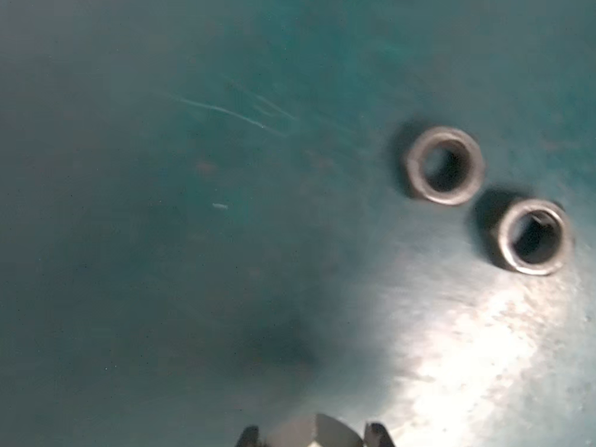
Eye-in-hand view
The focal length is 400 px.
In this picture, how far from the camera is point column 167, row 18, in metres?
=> around 0.13 metres
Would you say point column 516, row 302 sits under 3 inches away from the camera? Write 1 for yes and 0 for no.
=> 0
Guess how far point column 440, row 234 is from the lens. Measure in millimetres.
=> around 120 millimetres
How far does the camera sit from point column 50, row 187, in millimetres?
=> around 131 millimetres
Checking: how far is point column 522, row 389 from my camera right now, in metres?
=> around 0.12 metres
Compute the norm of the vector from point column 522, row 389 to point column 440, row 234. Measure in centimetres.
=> around 5 centimetres
